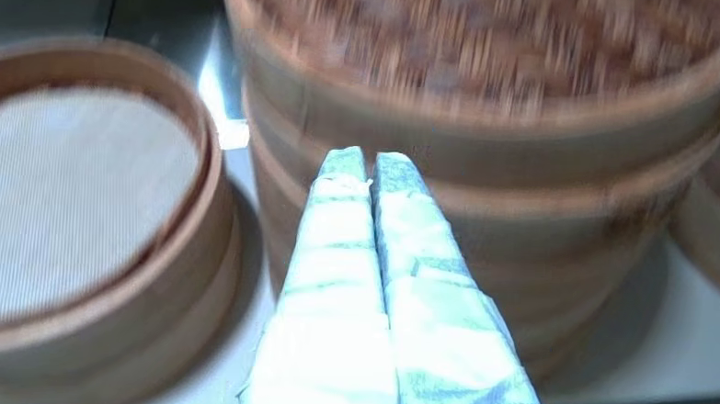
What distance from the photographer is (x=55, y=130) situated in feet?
1.571

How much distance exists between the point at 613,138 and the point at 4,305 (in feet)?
1.204

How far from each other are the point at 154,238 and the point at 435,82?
0.212 meters

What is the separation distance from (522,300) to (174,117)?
1.040ft

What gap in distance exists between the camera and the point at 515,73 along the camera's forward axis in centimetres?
25.6

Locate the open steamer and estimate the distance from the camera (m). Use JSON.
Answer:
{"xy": [29, 211], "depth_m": 0.425}

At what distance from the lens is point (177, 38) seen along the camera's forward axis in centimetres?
71.6

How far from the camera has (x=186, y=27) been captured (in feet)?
2.388

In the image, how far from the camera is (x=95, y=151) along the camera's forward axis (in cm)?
46.6

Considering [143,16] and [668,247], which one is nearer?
[668,247]

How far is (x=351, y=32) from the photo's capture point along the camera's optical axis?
27.6cm

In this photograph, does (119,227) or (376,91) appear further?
(119,227)

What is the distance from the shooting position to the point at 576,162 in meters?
0.254

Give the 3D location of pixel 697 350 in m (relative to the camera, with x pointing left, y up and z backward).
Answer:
(-0.261, -0.115, -0.484)

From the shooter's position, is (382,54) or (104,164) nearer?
(382,54)

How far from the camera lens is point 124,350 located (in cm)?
38.0

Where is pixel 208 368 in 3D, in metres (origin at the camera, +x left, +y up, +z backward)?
(0.121, -0.132, -0.466)

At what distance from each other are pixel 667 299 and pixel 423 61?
1.179 ft
